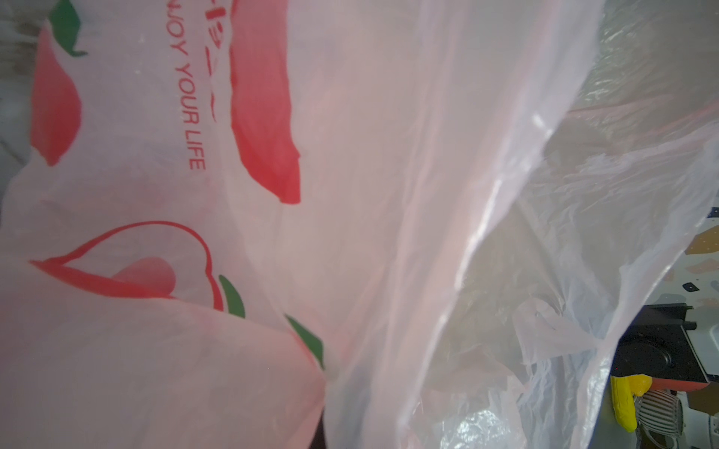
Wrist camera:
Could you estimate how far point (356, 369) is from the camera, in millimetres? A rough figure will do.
98 millimeters.

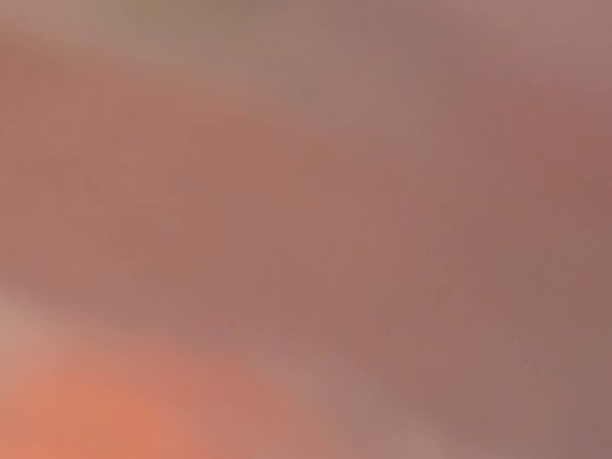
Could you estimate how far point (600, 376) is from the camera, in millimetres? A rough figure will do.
137 millimeters.

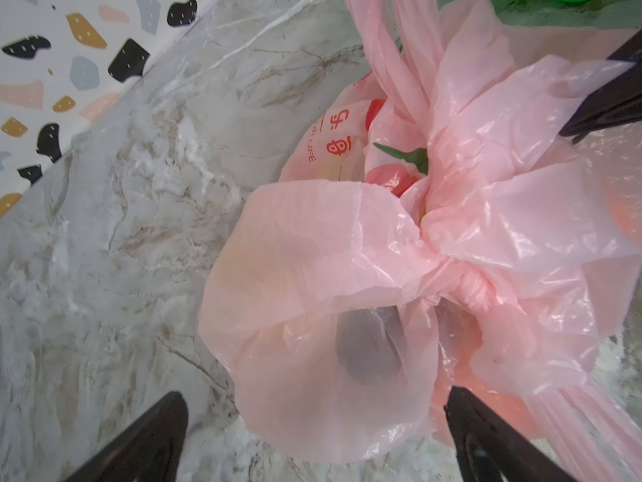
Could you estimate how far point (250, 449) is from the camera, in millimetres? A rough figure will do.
214 millimeters.

